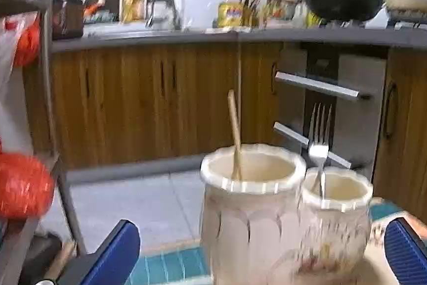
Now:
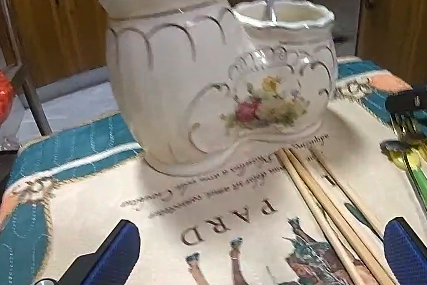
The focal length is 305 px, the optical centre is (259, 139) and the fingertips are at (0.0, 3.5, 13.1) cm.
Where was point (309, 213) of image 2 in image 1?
out of view
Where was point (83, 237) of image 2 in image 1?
out of view
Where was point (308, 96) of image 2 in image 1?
[350, 253]
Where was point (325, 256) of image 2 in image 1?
out of view
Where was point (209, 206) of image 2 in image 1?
out of view
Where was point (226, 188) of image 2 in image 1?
out of view
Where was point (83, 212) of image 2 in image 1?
out of view
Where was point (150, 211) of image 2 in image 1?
out of view
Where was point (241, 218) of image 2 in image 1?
out of view
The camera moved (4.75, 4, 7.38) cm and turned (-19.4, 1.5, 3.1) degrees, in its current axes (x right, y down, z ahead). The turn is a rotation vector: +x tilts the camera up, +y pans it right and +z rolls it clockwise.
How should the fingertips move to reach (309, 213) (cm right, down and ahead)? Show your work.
Same point in image 1: out of view, so can't triangulate
Depth by eye ≈ 18.9 cm
Right of the camera ≈ 3.2 cm
Down from the camera ≈ 4.7 cm
Offset = (right, down, depth) - fingertips = (3.2, 4.7, 18.9) - (0.0, 3.5, 13.1) = (3.2, 1.2, 5.8) cm
Between the fingers? no
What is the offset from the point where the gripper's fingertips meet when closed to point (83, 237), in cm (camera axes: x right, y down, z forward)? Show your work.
Same point in image 1: out of view, so can't triangulate
Depth by eye ≈ 16.8 cm
Right of the camera ≈ -11.5 cm
Down from the camera ≈ 6.4 cm
Offset = (right, down, depth) - fingertips = (-11.5, 6.4, 16.8) - (0.0, 3.5, 13.1) = (-11.5, 2.9, 3.7) cm
Between the fingers? no
